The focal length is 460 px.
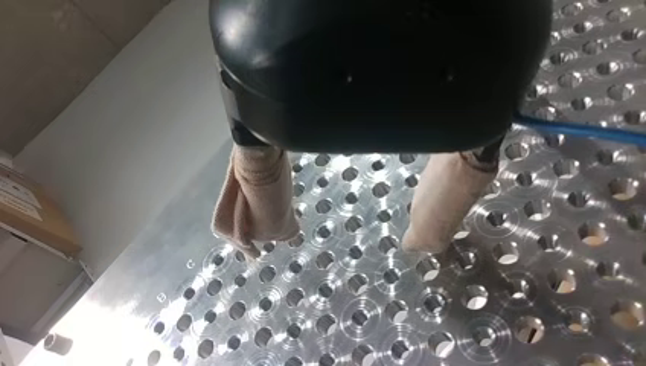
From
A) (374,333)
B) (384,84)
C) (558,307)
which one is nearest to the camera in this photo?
(384,84)

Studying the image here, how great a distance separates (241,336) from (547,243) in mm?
125

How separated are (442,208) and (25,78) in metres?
2.33

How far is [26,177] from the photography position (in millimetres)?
1694

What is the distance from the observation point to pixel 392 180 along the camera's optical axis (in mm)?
206

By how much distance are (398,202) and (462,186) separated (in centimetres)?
6.8

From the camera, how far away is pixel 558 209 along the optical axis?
167mm

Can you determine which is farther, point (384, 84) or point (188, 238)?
point (188, 238)

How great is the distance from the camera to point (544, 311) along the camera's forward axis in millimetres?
150

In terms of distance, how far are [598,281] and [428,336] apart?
0.06 m

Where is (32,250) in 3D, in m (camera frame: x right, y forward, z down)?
(-0.803, 1.262, 0.145)

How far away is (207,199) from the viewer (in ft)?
0.83

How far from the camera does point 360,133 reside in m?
0.09

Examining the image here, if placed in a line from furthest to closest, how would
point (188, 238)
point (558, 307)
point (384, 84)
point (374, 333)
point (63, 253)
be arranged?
point (63, 253) → point (188, 238) → point (374, 333) → point (558, 307) → point (384, 84)

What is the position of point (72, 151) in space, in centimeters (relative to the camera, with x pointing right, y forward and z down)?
(-100.9, 183.3, -18.0)

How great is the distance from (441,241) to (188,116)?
61.75 inches

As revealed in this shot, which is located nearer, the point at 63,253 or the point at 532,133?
the point at 532,133

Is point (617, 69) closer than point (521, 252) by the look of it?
No

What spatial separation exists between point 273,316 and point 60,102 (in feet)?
7.57

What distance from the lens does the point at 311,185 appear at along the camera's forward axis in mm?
226

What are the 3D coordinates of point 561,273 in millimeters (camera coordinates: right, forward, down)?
(77, 154, 25)

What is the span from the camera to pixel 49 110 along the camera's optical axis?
6.870 ft

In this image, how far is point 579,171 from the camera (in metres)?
0.17
